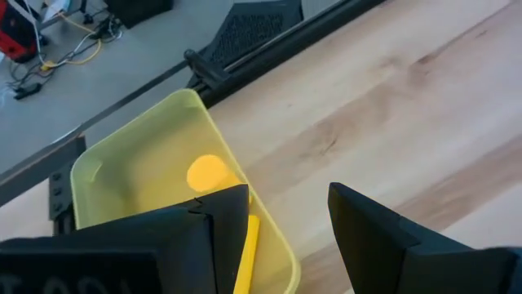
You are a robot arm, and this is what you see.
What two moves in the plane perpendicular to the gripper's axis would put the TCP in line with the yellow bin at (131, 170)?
15.1 centimeters to the left / 6.1 centimeters down.
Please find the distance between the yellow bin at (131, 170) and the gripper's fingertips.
22.8 centimeters.
